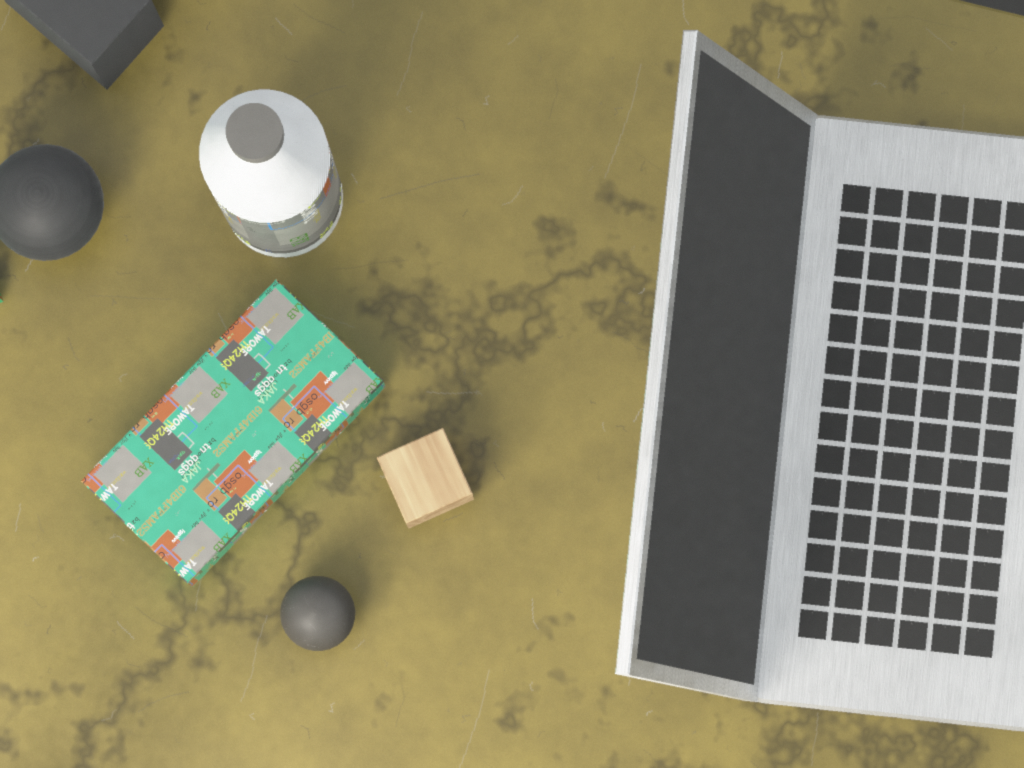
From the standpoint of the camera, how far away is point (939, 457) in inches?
82.63

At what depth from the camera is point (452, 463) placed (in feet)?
6.80

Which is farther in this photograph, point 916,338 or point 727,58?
point 916,338

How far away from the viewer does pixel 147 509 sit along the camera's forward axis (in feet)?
6.81

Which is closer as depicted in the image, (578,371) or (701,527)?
(701,527)

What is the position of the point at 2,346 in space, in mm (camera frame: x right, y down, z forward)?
(-295, -22, 2124)

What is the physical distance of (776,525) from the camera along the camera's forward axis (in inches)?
82.53

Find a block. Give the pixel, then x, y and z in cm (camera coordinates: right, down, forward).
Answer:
[425, 478], at (-4.9, 5.3, 207.2)

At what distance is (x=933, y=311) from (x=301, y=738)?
0.44m

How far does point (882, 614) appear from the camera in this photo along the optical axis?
6.857 ft

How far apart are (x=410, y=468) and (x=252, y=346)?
4.51 inches

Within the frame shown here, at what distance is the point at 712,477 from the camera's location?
1.99m

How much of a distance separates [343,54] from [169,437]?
0.25 m

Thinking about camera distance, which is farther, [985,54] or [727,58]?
[985,54]

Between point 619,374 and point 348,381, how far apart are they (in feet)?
0.52

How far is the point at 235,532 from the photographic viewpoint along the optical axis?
6.807 feet

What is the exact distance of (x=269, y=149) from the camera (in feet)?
6.29

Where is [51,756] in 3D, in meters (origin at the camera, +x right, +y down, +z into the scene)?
(-0.264, 0.213, 2.097)
